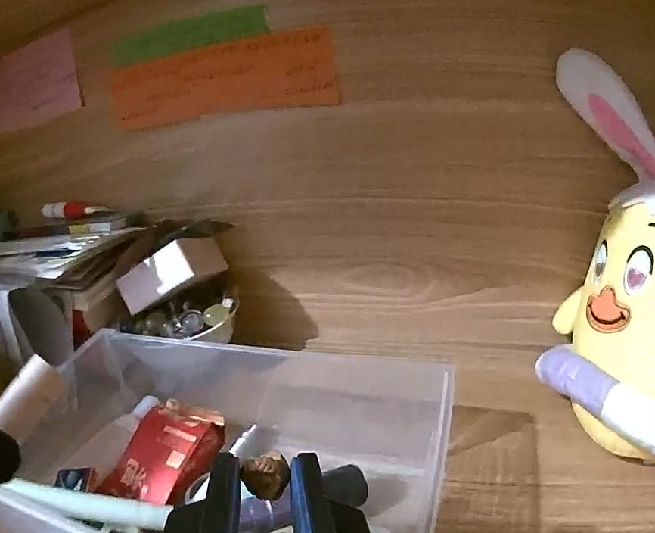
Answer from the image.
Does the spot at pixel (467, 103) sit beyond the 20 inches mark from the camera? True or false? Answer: false
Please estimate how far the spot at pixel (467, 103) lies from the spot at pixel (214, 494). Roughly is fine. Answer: 13 inches
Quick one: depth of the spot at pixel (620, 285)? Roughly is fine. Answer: 10 inches
